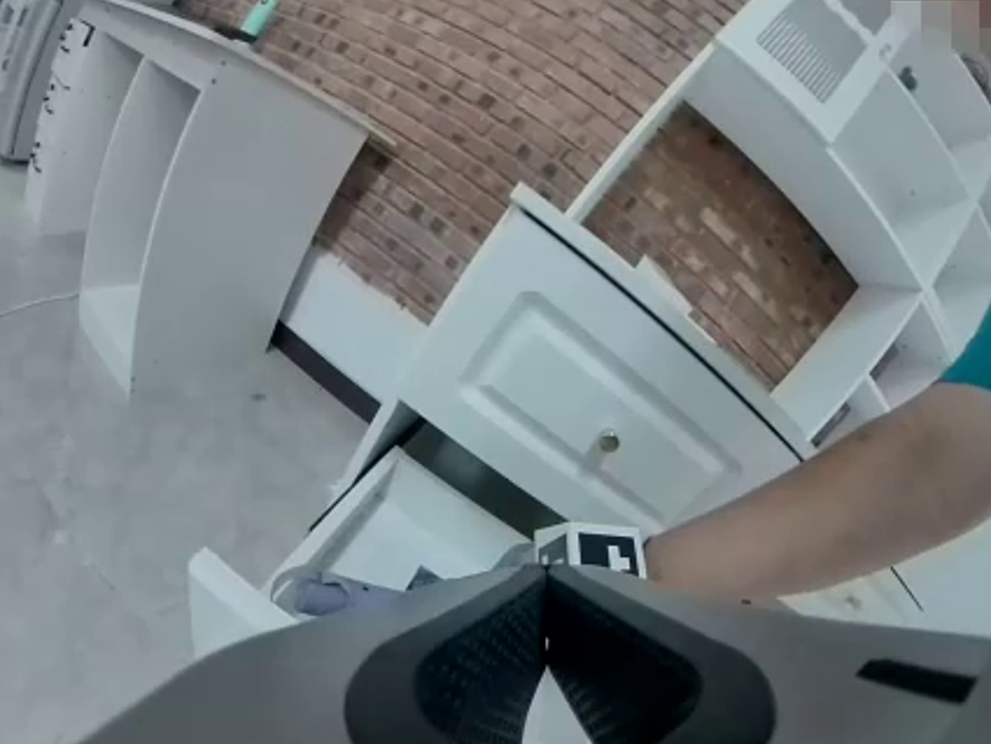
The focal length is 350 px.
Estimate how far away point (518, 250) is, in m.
0.29
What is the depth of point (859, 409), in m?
0.84
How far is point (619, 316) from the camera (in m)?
0.30
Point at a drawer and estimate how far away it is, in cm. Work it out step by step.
Location: (542, 367)
Edges: (528, 493), (660, 326)
Size in pixels = sqrt((660 - 528)^2 + (493 - 326)^2) = 213 px
Physical size: about 21.5 cm
Depth = focal length * physical size / size in pixels = 350 * 21.5 / 213 = 35.3 cm
